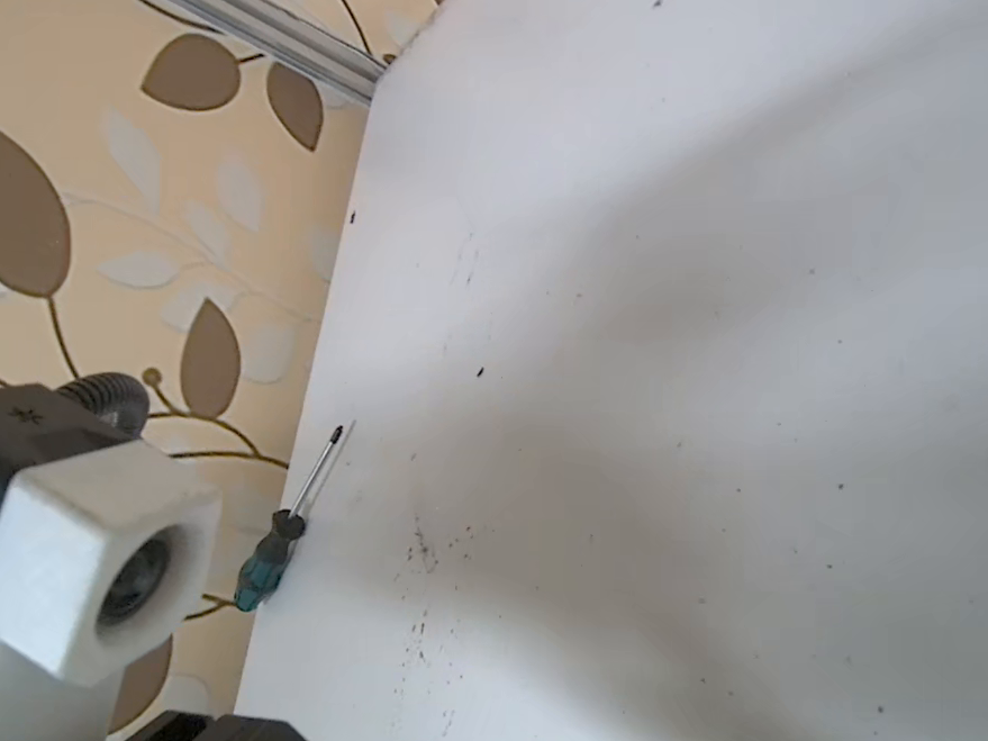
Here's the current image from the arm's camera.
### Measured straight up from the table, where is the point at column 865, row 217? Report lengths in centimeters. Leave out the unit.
0.0

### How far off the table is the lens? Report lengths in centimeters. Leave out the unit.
18.9

